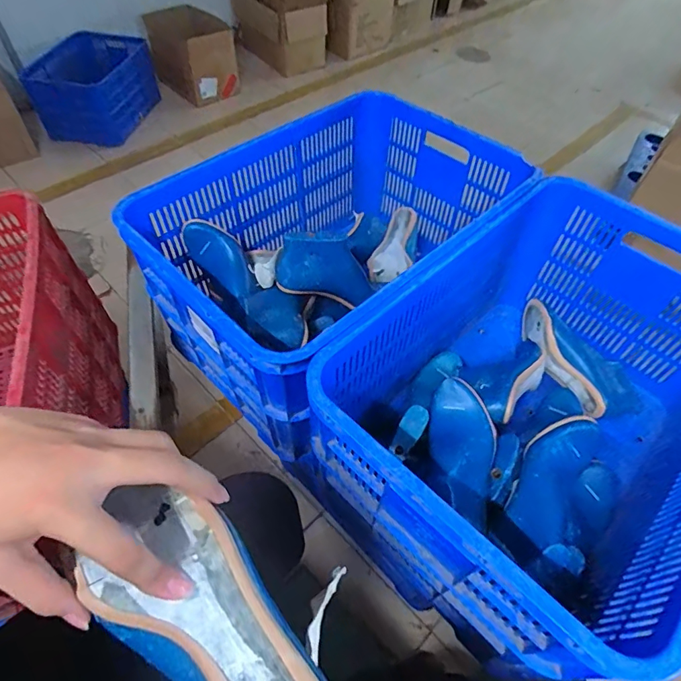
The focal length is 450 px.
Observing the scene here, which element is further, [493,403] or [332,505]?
[332,505]

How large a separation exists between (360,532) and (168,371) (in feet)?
2.700

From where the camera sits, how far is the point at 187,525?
293 mm

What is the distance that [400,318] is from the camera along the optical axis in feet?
2.055

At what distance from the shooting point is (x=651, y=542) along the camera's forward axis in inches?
20.96

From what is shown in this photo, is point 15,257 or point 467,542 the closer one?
point 467,542

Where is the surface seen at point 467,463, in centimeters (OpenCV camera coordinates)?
(17.6, 17.1, 62.5)

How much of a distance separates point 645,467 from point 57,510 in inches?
32.12

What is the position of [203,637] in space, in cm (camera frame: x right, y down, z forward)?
(-8.3, 17.8, 27.1)

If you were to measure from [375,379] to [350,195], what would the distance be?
57.2 centimetres

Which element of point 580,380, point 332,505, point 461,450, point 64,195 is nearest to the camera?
point 461,450

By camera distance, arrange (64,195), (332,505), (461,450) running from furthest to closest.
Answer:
(64,195) > (332,505) > (461,450)

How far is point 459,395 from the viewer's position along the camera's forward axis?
0.699 metres

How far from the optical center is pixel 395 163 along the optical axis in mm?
1024

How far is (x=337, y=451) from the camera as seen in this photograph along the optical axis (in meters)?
0.546

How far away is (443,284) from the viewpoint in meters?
0.664

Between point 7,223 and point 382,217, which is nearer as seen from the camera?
point 7,223

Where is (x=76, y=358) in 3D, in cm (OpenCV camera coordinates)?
(-47.0, 3.2, 80.3)

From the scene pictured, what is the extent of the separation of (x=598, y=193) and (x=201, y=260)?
0.695 m

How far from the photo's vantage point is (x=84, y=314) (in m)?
0.927

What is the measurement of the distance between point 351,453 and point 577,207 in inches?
23.32

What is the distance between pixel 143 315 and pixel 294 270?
29.7cm

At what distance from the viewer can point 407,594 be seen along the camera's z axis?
3.608 feet
